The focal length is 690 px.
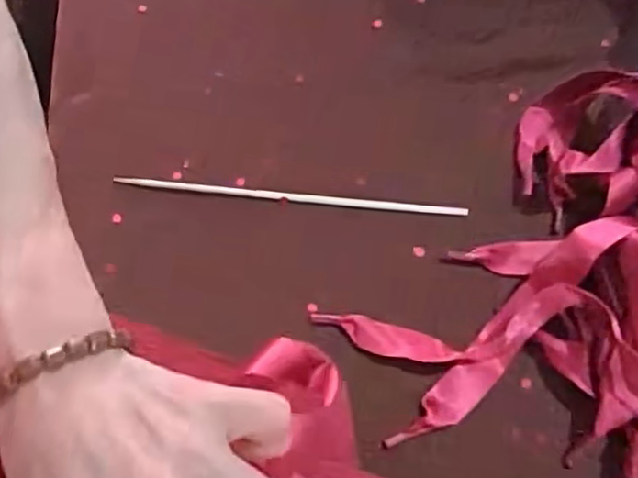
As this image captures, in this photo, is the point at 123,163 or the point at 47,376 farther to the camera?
the point at 123,163

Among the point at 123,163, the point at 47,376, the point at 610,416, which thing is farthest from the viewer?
the point at 123,163

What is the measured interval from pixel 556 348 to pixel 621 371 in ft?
0.095

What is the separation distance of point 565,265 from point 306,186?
140 millimetres

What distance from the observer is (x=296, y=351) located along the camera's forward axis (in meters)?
0.306

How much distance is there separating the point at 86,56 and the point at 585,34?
31.0 centimetres

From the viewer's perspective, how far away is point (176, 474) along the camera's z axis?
0.232 meters

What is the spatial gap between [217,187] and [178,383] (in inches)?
6.09

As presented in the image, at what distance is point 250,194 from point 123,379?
15.9 cm

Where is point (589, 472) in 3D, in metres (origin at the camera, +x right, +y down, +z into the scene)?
(0.127, 0.111, 0.347)

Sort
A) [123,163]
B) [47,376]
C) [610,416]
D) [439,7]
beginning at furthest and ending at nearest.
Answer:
[439,7], [123,163], [610,416], [47,376]

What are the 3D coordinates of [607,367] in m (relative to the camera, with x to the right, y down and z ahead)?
(0.136, 0.061, 0.348)

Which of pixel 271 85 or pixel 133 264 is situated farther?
pixel 271 85

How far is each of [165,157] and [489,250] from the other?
0.186 m

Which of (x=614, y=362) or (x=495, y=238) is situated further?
(x=495, y=238)

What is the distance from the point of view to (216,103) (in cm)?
40.8

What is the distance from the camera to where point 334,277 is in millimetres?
385

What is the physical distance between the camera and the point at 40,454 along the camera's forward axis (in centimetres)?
23.0

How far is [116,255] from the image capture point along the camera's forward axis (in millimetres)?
367

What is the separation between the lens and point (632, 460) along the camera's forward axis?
1.114 ft

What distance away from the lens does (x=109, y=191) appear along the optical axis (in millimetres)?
374

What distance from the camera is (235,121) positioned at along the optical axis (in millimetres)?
405

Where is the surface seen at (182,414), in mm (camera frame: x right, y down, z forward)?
(-50, 63, 246)
